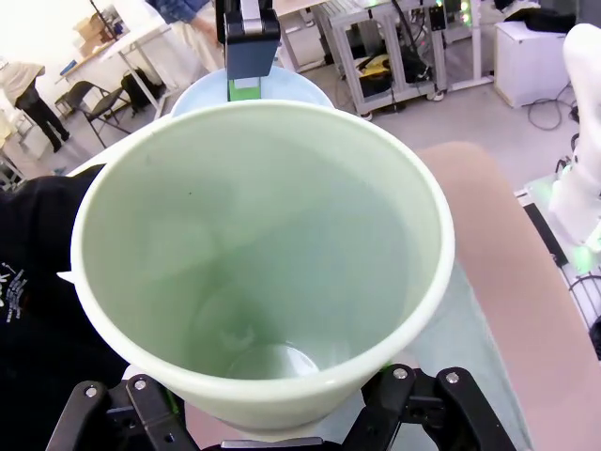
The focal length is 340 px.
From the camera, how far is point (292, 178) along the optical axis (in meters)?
0.133

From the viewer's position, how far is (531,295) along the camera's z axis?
1.273ft

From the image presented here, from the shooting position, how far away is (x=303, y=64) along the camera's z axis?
2.685 metres

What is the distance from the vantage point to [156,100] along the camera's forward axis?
3279 mm

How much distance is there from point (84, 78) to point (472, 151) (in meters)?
3.808

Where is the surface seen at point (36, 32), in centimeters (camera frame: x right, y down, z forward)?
(-310.0, -241.3, 271.6)

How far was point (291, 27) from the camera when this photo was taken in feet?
10.815

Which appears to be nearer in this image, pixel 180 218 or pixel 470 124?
pixel 180 218

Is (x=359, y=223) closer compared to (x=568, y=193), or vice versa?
(x=359, y=223)

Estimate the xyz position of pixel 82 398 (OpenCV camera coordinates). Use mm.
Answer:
(-63, 49, 79)

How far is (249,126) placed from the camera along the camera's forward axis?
121mm

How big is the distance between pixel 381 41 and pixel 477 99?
29.74 inches

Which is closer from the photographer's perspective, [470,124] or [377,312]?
[377,312]

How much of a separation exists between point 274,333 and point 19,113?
493.3cm

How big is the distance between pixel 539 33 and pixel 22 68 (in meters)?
5.015

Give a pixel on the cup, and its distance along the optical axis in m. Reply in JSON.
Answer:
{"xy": [254, 264], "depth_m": 0.161}

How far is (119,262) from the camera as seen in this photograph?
0.099 m

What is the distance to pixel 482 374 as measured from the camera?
1.139 ft
